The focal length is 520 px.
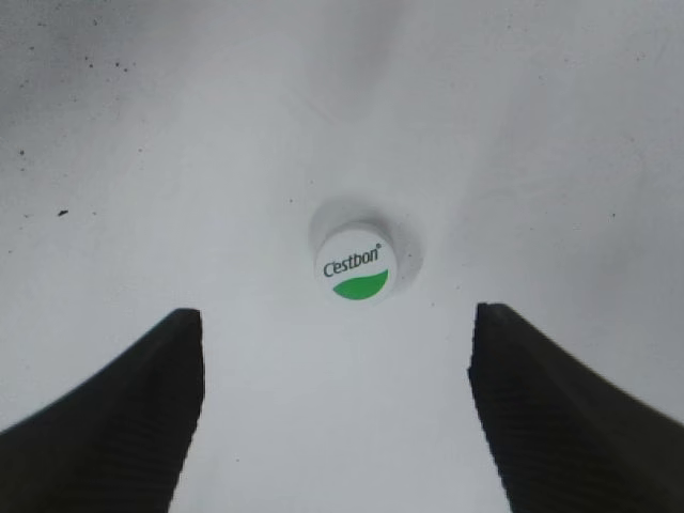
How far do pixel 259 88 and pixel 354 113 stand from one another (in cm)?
3.4

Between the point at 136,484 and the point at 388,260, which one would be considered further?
the point at 388,260

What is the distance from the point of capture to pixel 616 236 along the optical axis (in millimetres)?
184

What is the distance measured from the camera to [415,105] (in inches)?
7.07

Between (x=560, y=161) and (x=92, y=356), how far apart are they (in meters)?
0.189

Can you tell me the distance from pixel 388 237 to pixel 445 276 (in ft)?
0.090

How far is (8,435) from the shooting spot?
7.2 cm

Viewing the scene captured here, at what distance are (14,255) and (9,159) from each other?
0.119 feet

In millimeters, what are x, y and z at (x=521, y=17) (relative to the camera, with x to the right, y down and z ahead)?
(57, -71, 172)

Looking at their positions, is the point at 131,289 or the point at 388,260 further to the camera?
the point at 131,289

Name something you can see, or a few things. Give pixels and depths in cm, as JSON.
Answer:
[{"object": "cap", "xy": [357, 265], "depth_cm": 17.8}]

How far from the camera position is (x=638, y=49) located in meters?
0.171

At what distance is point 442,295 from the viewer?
192mm

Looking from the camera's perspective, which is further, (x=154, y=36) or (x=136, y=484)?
(x=154, y=36)

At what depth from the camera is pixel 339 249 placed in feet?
0.583

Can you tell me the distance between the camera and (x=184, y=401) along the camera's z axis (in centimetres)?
10.8

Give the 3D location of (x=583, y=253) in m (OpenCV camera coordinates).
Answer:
(0.084, 0.006, 0.186)

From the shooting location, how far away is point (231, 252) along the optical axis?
19.5cm
